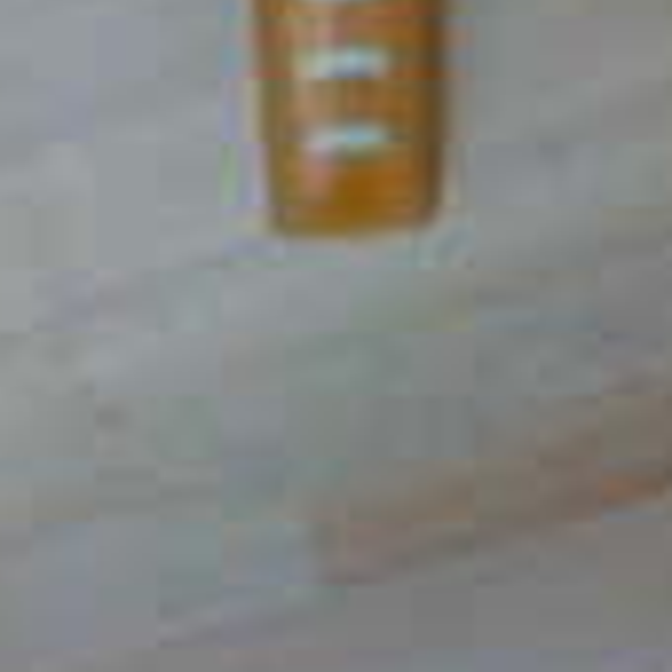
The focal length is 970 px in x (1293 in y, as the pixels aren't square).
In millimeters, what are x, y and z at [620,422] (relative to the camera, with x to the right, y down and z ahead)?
(95, 22, 324)

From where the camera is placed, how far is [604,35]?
273mm

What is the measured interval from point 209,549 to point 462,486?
3.59 inches

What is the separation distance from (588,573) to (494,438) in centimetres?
5.9

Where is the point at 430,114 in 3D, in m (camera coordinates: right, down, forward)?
(0.025, -0.044, 0.262)

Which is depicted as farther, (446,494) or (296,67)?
(446,494)

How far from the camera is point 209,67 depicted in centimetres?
27.7

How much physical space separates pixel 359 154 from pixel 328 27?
2.6 centimetres

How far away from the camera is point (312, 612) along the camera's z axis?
35.7 centimetres

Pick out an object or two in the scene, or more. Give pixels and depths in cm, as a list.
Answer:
- bread (367, 67): 24.9 cm

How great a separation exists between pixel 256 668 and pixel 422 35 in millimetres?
198

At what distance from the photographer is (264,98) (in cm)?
26.2

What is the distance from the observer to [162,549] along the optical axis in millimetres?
345

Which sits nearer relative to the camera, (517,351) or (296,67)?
(296,67)

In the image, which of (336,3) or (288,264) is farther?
(288,264)

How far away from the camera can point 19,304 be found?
30.7cm

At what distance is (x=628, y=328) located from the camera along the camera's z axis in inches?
12.19

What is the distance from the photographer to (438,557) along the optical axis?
13.66 inches
